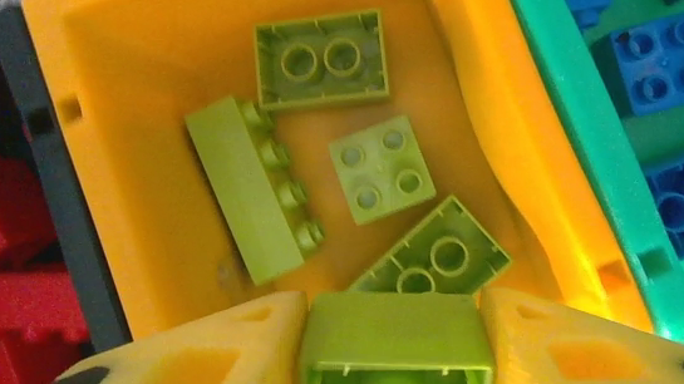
Suppose someone pokes the orange-yellow container @ (x=142, y=37) so it slides left in the picture; does it go away from the centre or toward the centre of the frame?
Answer: away from the centre
If someone accidentally deleted half the image and the part of the orange-yellow container @ (x=142, y=37) survived, which half went, right or left?
Answer: right
